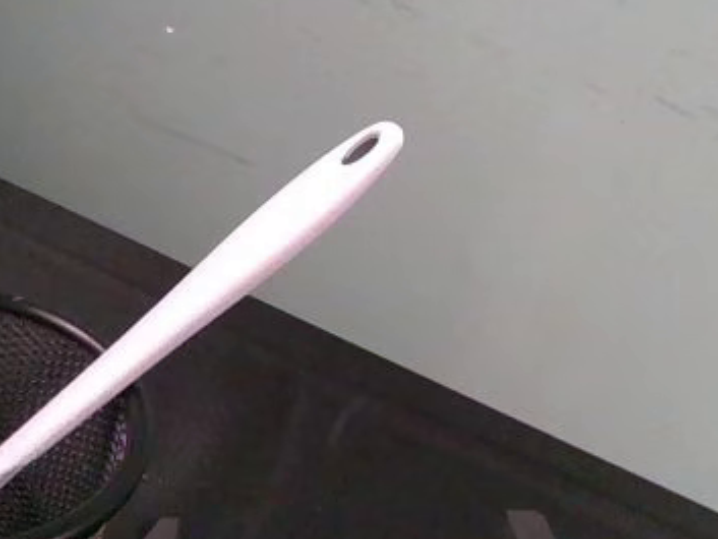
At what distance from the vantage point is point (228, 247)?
0.196 meters

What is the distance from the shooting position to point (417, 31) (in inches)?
26.09

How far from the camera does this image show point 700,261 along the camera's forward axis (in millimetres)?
685

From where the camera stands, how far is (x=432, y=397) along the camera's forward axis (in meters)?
0.421

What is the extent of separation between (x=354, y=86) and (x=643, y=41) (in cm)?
23.1

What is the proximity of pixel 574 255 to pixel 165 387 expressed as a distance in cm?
44.7

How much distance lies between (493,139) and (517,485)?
366 mm

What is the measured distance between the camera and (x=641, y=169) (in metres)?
0.667

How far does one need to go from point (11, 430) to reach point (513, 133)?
537mm

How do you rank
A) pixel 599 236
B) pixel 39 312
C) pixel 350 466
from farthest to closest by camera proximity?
pixel 599 236
pixel 350 466
pixel 39 312

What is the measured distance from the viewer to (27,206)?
43.0 cm

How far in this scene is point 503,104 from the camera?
0.670 meters

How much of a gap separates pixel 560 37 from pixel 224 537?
0.489 m

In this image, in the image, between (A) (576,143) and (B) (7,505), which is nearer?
(B) (7,505)

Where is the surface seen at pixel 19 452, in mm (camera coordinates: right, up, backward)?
(-85, -46, -195)

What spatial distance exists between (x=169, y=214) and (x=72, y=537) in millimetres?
652

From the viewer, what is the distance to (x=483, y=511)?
364mm

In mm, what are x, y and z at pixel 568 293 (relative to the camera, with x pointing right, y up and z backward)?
(182, -21, -720)

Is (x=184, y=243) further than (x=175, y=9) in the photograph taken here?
Yes

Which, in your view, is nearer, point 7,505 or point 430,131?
point 7,505

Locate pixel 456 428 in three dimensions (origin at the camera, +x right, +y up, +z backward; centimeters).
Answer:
(4.8, -7.9, -40.6)

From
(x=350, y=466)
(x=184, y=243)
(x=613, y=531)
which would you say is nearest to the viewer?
(x=350, y=466)

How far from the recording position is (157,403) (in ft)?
1.137
